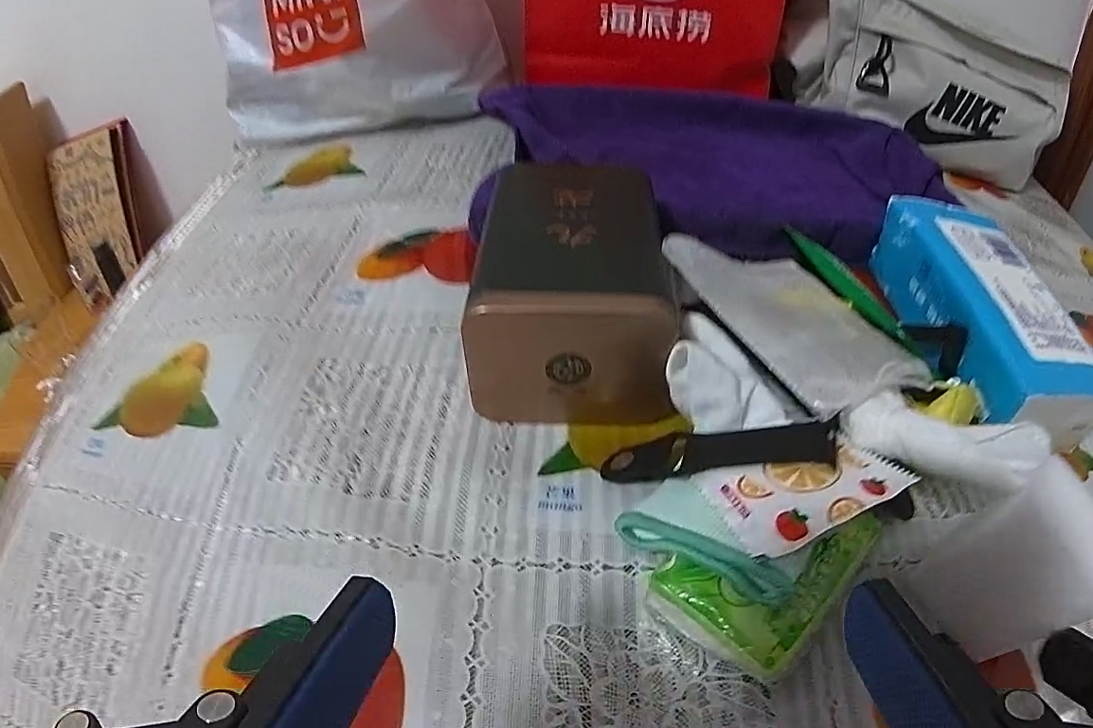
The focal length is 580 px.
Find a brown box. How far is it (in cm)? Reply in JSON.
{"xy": [569, 304], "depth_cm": 20.5}
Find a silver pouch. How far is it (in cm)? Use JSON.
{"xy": [792, 324], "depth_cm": 23.0}
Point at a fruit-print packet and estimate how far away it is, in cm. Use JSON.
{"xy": [802, 504], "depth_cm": 18.2}
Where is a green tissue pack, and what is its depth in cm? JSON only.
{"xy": [753, 598], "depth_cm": 17.3}
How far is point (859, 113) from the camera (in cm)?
46.4
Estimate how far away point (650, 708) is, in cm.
17.5
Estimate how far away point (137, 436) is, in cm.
21.6
